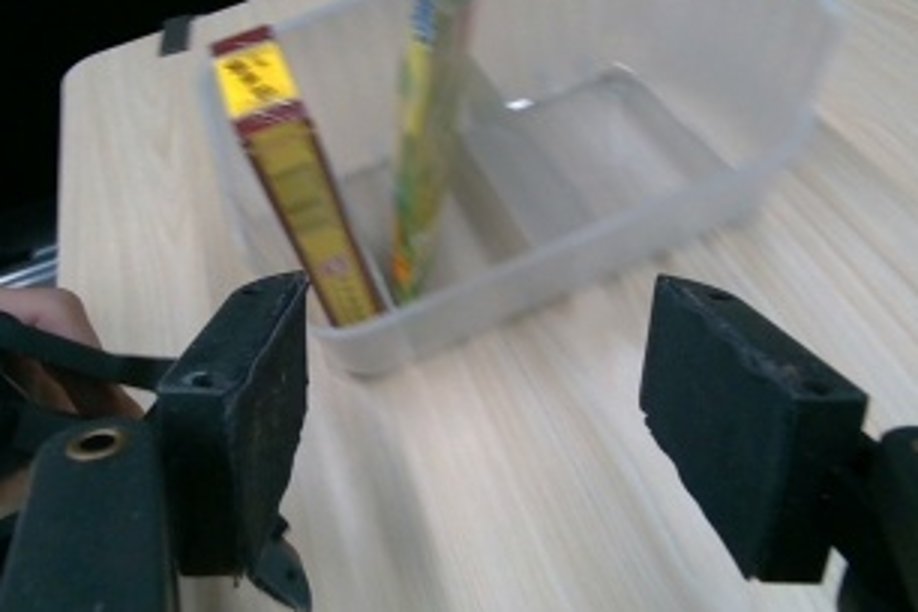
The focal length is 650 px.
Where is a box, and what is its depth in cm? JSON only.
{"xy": [295, 181], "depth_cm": 21.7}
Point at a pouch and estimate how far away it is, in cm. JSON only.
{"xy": [433, 103], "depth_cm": 19.2}
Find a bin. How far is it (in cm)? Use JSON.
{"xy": [694, 193], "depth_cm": 25.3}
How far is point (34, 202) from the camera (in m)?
1.127
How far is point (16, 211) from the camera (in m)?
1.133
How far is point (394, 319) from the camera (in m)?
0.240
